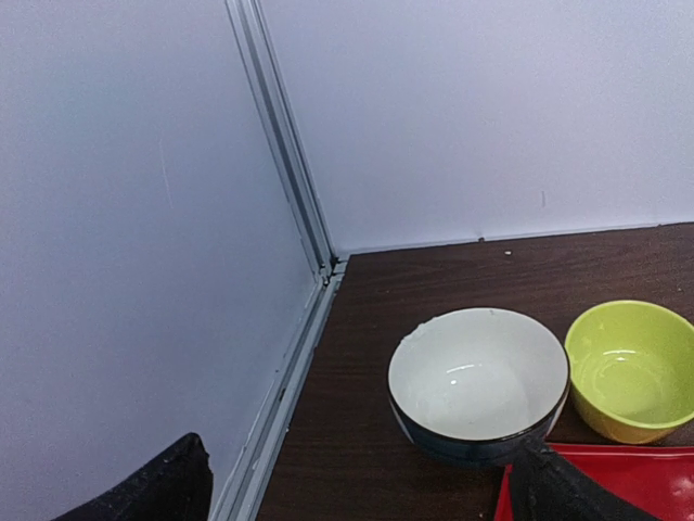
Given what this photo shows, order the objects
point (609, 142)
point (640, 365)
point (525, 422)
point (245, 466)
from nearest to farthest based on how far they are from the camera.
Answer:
point (525, 422) < point (640, 365) < point (245, 466) < point (609, 142)

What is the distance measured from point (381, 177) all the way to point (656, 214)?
0.401 metres

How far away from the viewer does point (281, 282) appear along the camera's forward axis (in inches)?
16.47

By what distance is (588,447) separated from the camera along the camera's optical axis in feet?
0.613

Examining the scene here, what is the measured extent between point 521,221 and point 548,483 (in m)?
0.435

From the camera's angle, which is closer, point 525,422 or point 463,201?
point 525,422

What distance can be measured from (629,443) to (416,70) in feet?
1.370

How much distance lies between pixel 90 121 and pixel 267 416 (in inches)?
11.06

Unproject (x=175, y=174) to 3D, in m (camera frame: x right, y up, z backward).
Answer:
(-0.145, 0.078, -0.262)

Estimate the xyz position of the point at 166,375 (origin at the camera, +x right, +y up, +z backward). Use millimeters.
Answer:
(-135, -74, -230)

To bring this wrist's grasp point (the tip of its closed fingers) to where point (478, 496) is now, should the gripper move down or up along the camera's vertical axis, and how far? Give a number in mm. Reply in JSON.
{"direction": "down", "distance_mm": 91}

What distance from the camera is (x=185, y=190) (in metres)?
0.274

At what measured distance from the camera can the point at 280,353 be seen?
0.387m

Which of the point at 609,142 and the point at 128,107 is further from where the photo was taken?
the point at 609,142

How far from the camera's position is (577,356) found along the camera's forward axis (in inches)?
8.87

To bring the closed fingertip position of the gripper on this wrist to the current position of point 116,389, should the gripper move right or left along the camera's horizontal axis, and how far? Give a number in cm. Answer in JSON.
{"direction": "left", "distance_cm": 15.0}

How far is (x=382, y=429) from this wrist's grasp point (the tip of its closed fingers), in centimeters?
17.9

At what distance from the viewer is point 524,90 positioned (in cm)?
36.5

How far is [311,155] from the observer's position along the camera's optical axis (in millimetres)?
462

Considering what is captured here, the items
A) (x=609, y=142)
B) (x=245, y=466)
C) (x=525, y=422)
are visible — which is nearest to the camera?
(x=525, y=422)

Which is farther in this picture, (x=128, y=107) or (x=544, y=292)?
(x=544, y=292)

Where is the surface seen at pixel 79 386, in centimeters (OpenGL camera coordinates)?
(-15.7, -6.5, -16.0)

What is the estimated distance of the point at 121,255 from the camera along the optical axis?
20.6 cm

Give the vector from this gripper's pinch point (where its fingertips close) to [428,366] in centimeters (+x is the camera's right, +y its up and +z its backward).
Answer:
(4.9, -1.3, -15.1)

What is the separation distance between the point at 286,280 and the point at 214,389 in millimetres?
179

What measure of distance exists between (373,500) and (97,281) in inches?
8.87

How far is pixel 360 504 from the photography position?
0.210m
